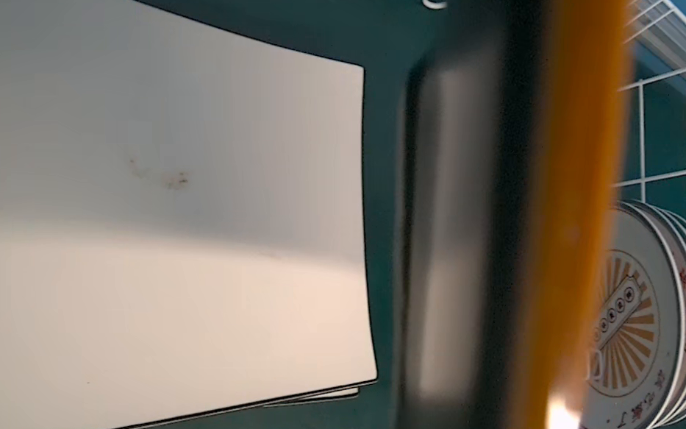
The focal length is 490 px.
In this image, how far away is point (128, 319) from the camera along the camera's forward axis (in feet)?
0.97

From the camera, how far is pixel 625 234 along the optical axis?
1.280ft

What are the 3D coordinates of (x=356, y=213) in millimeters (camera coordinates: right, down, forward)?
(12, 2, 383)

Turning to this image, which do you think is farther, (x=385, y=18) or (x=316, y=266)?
(x=385, y=18)

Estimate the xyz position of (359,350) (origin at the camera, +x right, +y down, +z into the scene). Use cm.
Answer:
(1.4, 9.8, 36.6)

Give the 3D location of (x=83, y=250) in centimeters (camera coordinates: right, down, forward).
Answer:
(-13.5, 2.1, 29.0)

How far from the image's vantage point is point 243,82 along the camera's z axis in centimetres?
35.3

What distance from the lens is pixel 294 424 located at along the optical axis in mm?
339

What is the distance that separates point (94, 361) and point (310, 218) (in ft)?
0.50

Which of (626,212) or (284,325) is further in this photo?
(626,212)

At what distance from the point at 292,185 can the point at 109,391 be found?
6.31 inches

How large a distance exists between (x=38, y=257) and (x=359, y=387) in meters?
0.21

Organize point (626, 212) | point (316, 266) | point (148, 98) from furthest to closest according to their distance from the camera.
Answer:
point (626, 212) → point (316, 266) → point (148, 98)

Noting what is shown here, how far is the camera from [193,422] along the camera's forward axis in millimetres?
306

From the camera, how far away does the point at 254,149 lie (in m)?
0.35

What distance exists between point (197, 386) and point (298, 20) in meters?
0.25

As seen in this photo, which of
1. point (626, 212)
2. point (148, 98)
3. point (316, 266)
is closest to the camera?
point (148, 98)

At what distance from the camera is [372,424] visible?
0.37m

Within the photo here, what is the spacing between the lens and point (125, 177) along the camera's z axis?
30.6 centimetres

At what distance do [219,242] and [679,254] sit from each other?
1.114 ft

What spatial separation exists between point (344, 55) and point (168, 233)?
186 mm

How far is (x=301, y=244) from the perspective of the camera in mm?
354

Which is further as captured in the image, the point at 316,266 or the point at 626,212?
the point at 626,212
